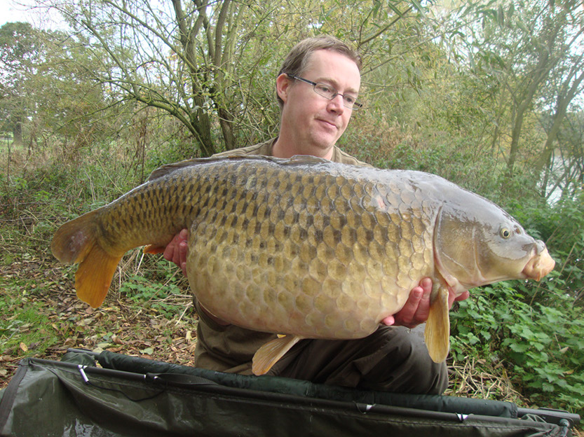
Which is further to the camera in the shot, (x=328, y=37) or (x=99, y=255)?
(x=328, y=37)

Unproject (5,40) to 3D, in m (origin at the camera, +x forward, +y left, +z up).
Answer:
(4.31, 3.09, 1.92)

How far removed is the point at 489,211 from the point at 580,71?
14.1ft

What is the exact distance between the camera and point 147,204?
111 centimetres

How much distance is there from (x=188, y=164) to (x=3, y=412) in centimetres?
78

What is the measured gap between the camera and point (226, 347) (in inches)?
53.9

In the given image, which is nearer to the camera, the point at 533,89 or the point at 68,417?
the point at 68,417

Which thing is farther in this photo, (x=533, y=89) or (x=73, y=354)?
(x=533, y=89)

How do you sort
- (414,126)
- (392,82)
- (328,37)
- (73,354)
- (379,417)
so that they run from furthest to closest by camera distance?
(414,126) > (392,82) > (328,37) > (73,354) > (379,417)

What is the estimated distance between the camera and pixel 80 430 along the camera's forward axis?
3.86ft

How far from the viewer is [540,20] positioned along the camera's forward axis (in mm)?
3980

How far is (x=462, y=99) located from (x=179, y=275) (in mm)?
3634

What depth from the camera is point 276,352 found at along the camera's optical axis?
3.13 feet

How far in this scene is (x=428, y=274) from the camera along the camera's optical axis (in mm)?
870

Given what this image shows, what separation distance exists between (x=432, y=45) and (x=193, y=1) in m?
1.90

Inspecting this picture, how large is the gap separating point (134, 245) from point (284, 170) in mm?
523

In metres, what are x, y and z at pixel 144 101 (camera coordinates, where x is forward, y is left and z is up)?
(3.04, 1.12, 0.89)

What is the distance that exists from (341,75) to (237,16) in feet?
7.18

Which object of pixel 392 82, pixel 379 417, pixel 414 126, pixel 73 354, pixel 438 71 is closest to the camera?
pixel 379 417

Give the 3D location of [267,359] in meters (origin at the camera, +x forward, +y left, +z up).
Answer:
(0.95, 0.06, -0.34)

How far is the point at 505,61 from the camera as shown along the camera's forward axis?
4.36 meters

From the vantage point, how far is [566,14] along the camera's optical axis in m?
3.84

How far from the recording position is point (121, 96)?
338 centimetres
